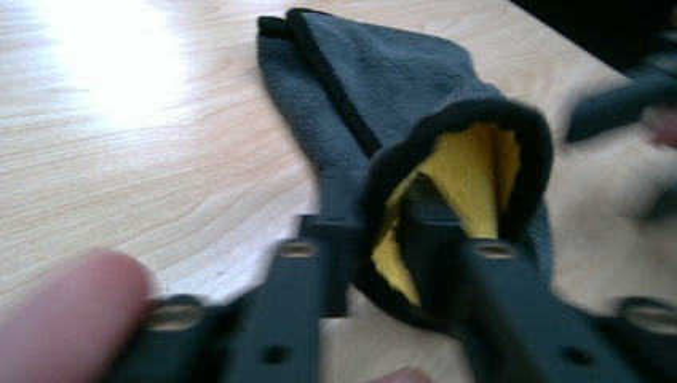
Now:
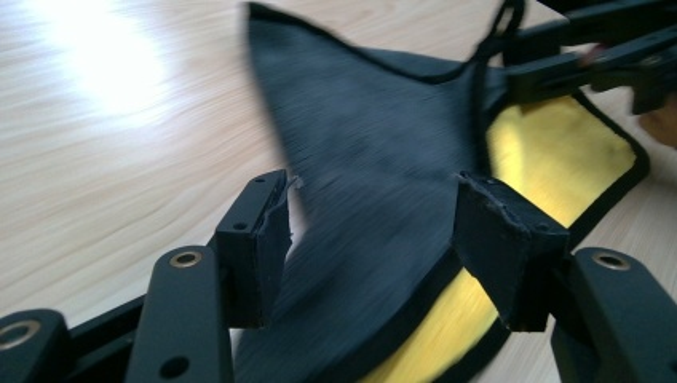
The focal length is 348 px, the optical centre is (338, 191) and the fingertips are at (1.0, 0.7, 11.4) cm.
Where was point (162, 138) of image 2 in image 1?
[187, 138]
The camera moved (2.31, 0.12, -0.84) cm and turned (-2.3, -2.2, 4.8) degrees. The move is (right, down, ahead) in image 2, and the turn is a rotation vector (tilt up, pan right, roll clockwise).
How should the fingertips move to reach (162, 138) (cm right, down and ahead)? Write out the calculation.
In image 1: (187, 138)
Lens distortion: small
With the camera's turn undone = (187, 138) rotated by (2.3, 2.2, -4.8) degrees = (197, 137)
Disparity in x = 197 - 162 = 35 px
Pixels from centre = 197 - 338 = -141 px
Depth = (focal length * move right - pixels from centre * move ahead) / disparity = (348 * 2.31 - (-141) * (-0.84)) / 35 = (803.88 - 118.44) / 35 = 685.44 / 35 = 19.6 cm
Right of the camera = (x - centre x) * depth / focal length = (162 - 338) * 19.6 / 348 = -9.9 cm
Down from the camera = (y - centre y) * depth / focal length = (138 - 191) * 19.6 / 348 = -3.0 cm
Offset = (right, down, depth) - fingertips = (-9.9, -3.0, 19.6) - (1.0, 0.7, 11.4) = (-10.9, -3.7, 8.2) cm
Is that point where the fingertips would close? no
